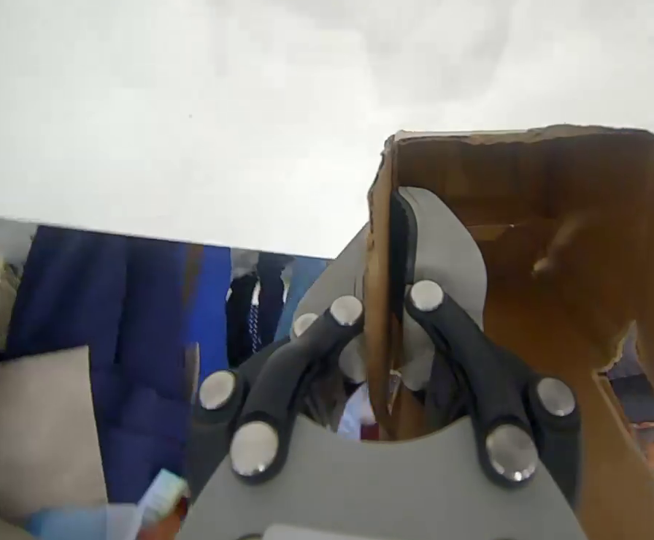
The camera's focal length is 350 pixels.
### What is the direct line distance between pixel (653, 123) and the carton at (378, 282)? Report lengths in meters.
0.361 m

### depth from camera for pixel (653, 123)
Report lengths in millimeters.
262 mm

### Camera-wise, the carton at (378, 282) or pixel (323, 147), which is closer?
the carton at (378, 282)

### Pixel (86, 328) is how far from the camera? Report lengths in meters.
0.797 m

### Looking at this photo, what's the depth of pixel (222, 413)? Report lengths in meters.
0.077 m

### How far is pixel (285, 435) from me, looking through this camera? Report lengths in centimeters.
6.6 cm

